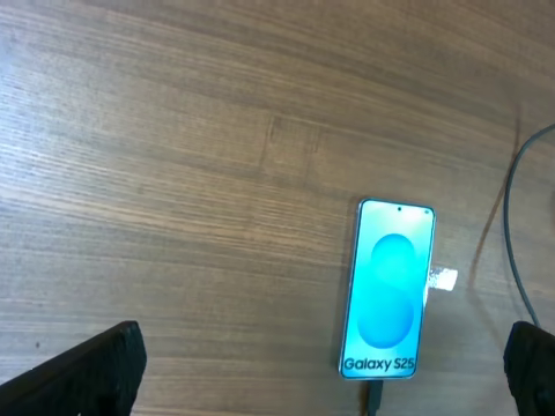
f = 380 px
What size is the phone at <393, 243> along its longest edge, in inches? 5.7in.
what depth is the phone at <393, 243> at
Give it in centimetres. 31.0cm.
